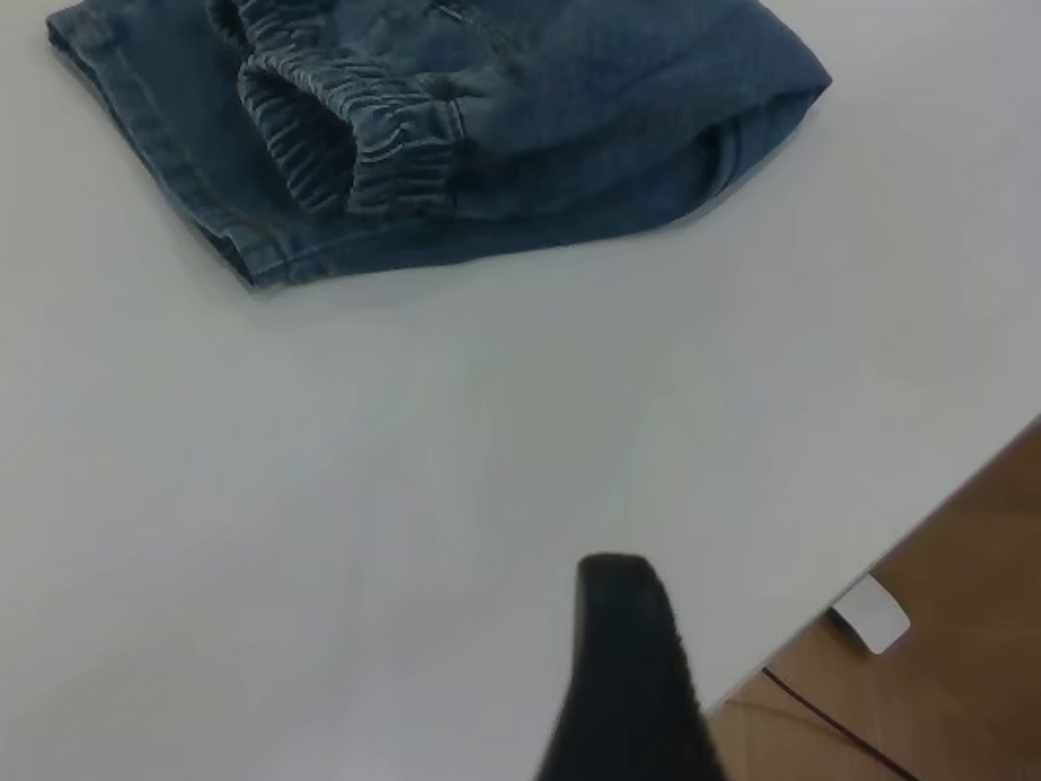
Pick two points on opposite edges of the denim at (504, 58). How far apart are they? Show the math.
Physical size ≈ 30.3 cm
Edge pixels: (108, 111), (780, 22)
Apparent size = √((780 − 108)² + (111 − 22)²) = 678 px
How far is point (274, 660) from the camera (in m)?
0.42
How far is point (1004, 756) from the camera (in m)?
1.30
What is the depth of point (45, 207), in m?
0.52
